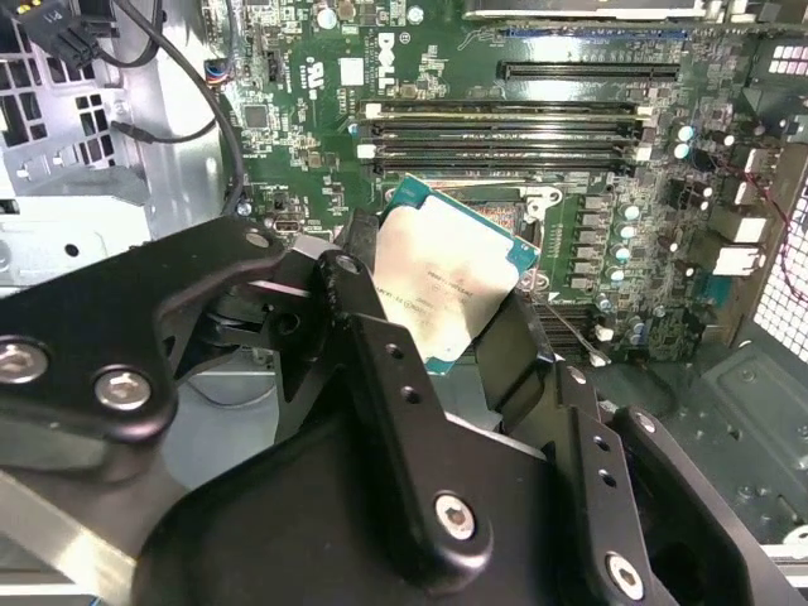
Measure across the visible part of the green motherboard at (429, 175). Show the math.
Real span ≈ 28.1 cm
Edge pixels: (248, 169), (747, 186)
Span in the image = sqrt((747 - 248)^2 + (186 - 169)^2) = 499 px
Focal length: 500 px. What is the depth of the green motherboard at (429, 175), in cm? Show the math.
Distance from the camera = focal length * real span / span in the image = 500 * 28.1 / 499 = 28.2 cm
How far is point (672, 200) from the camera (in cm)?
29.3
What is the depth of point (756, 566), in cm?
8.3
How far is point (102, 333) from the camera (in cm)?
6.7
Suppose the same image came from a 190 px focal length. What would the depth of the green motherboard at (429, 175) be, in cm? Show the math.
Distance from the camera = focal length * real span / span in the image = 190 * 28.1 / 499 = 10.7 cm
